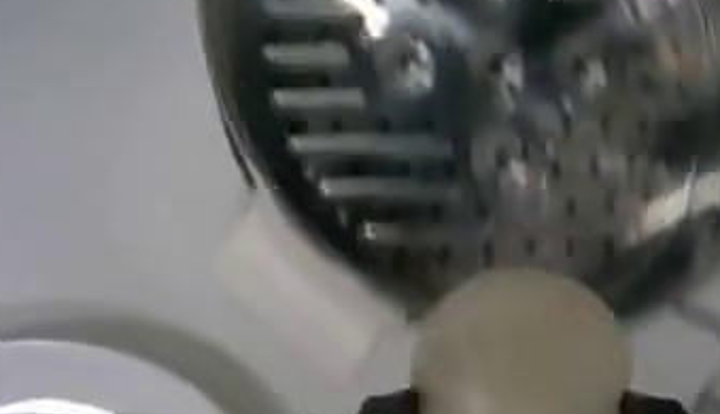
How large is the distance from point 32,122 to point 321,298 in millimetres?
217

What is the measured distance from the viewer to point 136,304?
1.609 feet

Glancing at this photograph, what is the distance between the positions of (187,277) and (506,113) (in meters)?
0.246

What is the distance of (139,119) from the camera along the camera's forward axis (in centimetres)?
50.1

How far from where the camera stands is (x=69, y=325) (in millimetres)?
485

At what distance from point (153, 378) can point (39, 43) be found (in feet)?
0.756

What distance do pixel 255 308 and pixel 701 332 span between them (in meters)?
0.353

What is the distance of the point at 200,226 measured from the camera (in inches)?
19.62

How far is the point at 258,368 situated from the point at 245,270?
2.67 inches

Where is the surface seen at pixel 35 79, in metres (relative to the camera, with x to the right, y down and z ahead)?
(-0.206, -0.081, 0.498)

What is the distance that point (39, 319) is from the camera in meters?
0.484

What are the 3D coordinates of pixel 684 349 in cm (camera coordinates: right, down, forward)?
(26.5, 11.6, 52.8)

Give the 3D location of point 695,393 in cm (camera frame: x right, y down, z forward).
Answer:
(27.5, 15.3, 52.7)

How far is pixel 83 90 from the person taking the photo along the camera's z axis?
500 mm

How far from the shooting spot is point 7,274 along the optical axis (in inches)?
19.12

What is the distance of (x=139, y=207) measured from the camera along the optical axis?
49.6 centimetres

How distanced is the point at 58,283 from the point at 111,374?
70mm

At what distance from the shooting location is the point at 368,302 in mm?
504
